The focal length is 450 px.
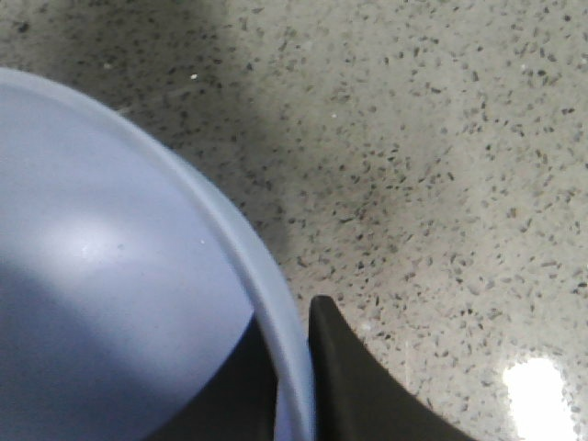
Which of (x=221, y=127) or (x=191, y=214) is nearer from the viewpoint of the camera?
(x=191, y=214)

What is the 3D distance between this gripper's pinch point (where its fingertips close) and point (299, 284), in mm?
41

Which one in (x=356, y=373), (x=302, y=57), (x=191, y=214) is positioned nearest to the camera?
(x=356, y=373)

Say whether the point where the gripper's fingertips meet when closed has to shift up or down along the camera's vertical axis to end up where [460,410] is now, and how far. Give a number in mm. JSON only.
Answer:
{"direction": "down", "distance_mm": 35}

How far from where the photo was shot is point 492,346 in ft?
0.496

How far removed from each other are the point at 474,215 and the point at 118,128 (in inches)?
4.42

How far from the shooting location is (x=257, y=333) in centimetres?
9.4

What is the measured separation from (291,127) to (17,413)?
134 millimetres

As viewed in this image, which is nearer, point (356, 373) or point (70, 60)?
point (356, 373)

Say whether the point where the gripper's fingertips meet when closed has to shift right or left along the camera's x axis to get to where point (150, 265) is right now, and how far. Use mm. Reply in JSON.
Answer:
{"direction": "left", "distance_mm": 49}

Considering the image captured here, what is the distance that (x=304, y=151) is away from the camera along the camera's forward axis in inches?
6.15

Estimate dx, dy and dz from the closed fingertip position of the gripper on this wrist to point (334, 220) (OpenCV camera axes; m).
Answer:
(0.012, -0.029, 0.038)

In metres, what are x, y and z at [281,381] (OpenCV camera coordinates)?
(-0.003, 0.033, 0.088)

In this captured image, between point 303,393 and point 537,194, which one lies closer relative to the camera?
point 303,393

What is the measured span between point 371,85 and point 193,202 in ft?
0.256

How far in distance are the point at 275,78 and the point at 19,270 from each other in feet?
0.349

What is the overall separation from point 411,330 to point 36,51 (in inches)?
6.62

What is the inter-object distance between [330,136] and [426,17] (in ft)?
0.165

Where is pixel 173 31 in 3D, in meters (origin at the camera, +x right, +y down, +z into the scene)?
(-0.044, -0.064, 0.161)

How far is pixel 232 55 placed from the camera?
159mm

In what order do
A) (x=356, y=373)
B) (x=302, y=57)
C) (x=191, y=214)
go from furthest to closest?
(x=302, y=57), (x=191, y=214), (x=356, y=373)

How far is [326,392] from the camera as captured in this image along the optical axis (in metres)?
0.076

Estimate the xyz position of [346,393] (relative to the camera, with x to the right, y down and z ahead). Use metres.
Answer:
(0.008, 0.029, 0.073)

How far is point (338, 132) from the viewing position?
155mm

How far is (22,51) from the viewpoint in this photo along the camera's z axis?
168 mm

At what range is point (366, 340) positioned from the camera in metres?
0.156

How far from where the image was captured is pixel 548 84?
147mm
